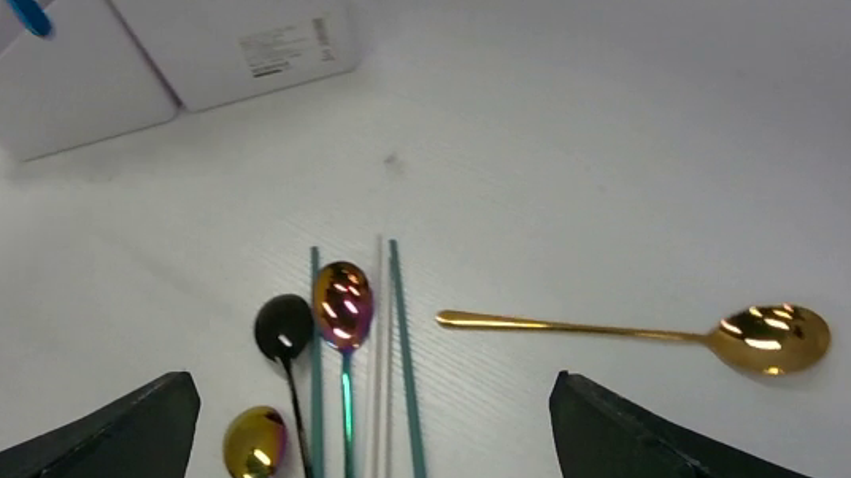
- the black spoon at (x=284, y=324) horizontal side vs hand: left
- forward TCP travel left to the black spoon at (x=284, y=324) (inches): 6.3
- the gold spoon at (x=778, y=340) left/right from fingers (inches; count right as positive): 8.4
